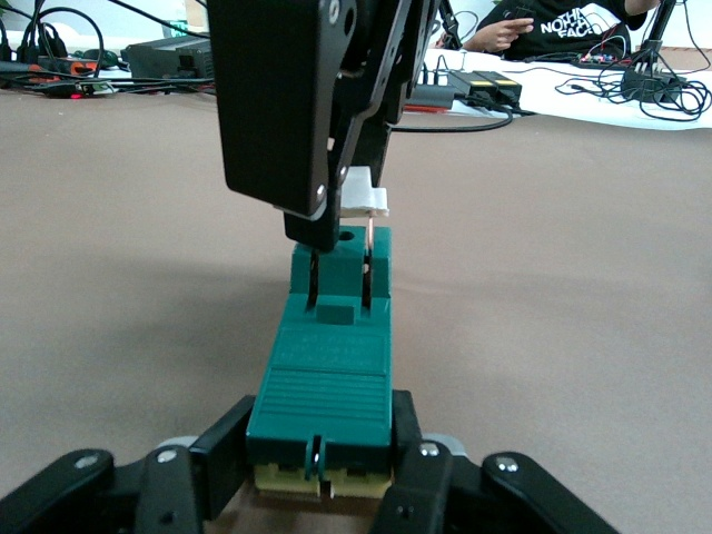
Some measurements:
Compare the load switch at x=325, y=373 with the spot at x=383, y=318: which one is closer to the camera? The load switch at x=325, y=373, it seems.
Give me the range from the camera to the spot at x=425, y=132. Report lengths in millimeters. Depth: 486 mm.
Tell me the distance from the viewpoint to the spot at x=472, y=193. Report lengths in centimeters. Approximately 34.9 cm.
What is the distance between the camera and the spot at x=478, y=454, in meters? Its depth is about 0.152 m.
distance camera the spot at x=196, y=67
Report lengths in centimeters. Its depth is about 62.3 cm.
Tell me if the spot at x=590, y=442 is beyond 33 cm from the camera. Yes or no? No.
